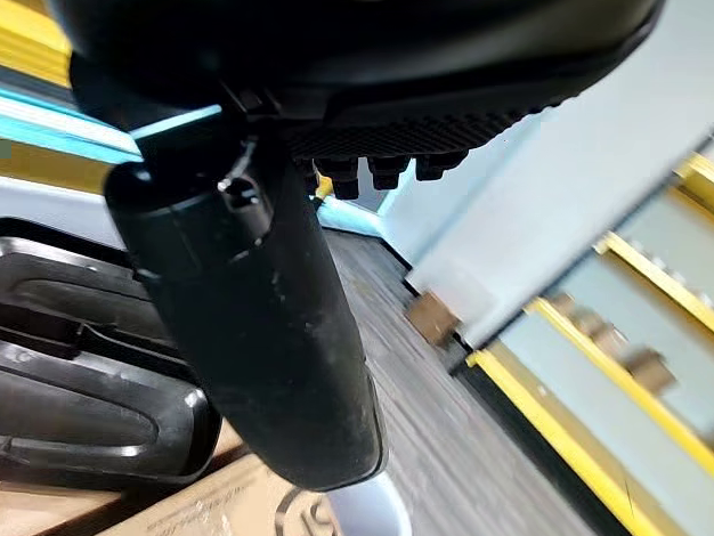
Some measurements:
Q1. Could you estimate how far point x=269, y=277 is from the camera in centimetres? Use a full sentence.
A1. Relative to the camera, point x=269, y=277 sits at a depth of 6.1 centimeters.

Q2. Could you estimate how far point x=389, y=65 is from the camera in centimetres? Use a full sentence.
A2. Relative to the camera, point x=389, y=65 sits at a depth of 5.1 centimeters.

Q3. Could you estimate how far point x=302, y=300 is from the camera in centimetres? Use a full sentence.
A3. Relative to the camera, point x=302, y=300 sits at a depth of 6.6 centimeters.

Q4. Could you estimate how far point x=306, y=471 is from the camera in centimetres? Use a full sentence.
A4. Relative to the camera, point x=306, y=471 sits at a depth of 9.0 centimeters.

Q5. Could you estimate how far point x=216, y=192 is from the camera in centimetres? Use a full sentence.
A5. Relative to the camera, point x=216, y=192 sits at a depth of 5.3 centimeters.

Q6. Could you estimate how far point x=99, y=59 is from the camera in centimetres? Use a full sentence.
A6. Relative to the camera, point x=99, y=59 sits at a depth of 4.8 centimeters.

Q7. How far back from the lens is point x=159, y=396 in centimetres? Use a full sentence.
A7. The distance from the camera to point x=159, y=396 is 38.0 centimeters.

